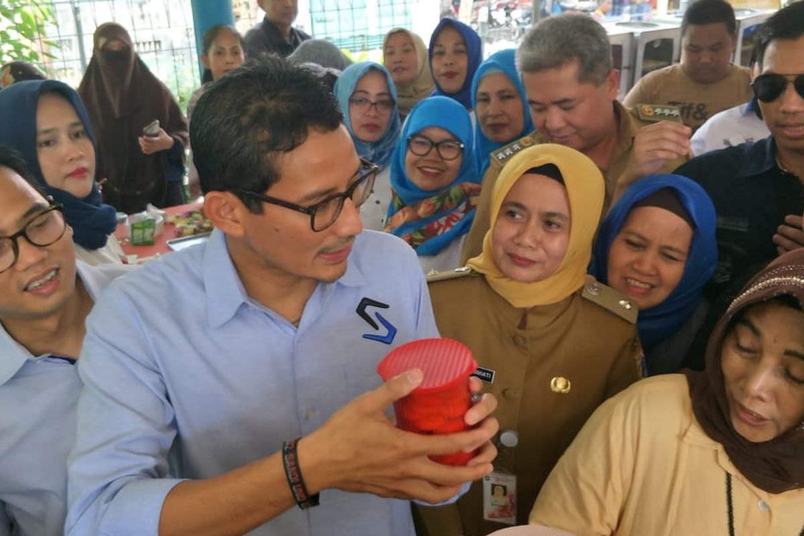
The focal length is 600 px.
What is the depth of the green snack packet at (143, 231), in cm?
352.7
